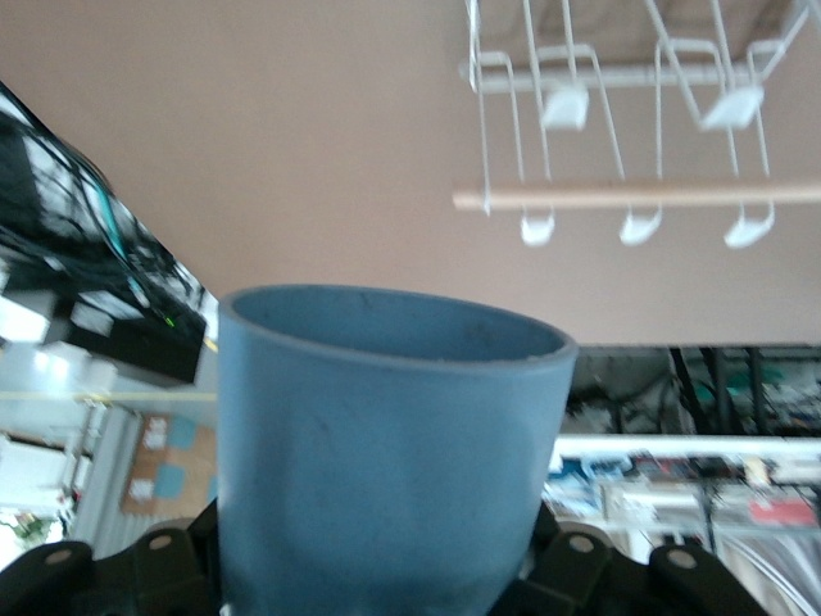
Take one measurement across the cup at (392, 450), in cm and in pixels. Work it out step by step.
Physical size ≈ 6.5 cm
Opposite edges: (218, 450), (552, 450)
Size in pixels = 552 - 218 = 334 px
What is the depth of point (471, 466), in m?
0.084
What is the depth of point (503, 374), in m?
0.081
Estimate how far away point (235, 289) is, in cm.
77.9
